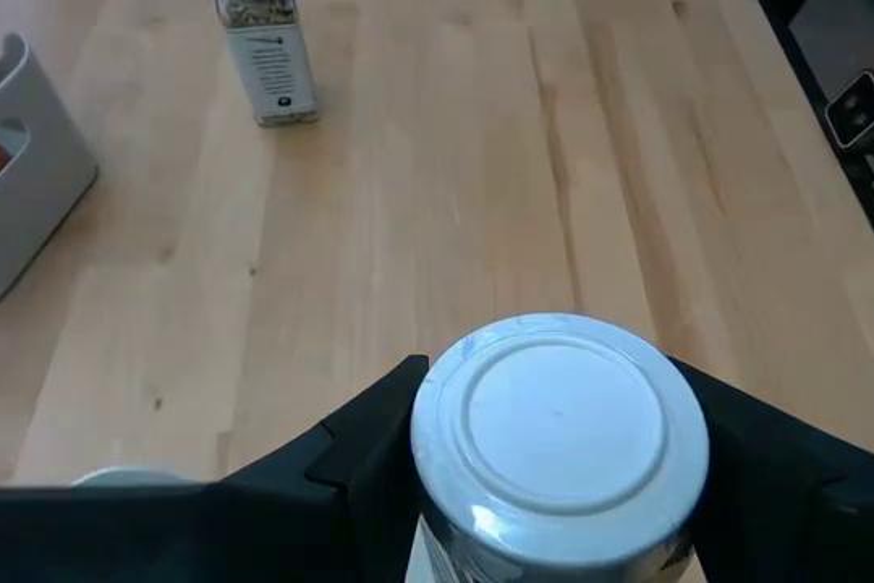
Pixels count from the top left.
Of the white-capped spice jar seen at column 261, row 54 and the white cap seen at column 559, row 438, is the white cap seen at column 559, row 438 the one that isn't nearer the camera? -> no
Which way should the white-capped spice jar slide to get closer to the centre of the photo, left or right? -> right
Reading the image from its right edge, does the white cap seen at column 559, row 438 come later than the white-capped spice jar? -> no
Scanning this photo from bottom to top, which do you reach first, the white cap seen at column 559, row 438 or the white-capped spice jar? -> the white cap
